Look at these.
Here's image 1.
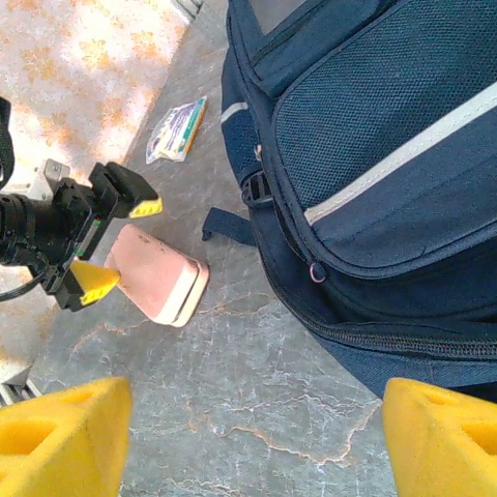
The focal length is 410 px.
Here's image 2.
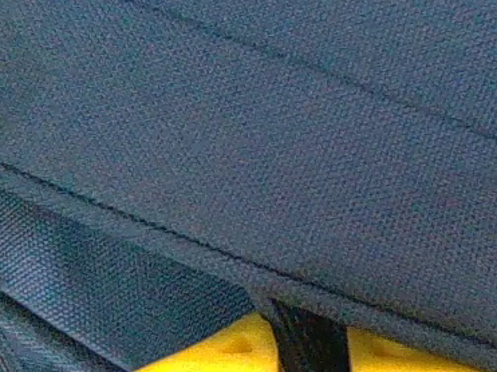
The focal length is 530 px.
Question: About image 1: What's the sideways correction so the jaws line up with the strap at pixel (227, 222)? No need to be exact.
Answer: Left by 0.03 m

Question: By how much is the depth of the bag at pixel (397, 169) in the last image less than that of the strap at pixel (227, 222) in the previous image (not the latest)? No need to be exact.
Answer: 0.31 m

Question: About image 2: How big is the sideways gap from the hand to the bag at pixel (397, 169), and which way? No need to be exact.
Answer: Right by 0.01 m

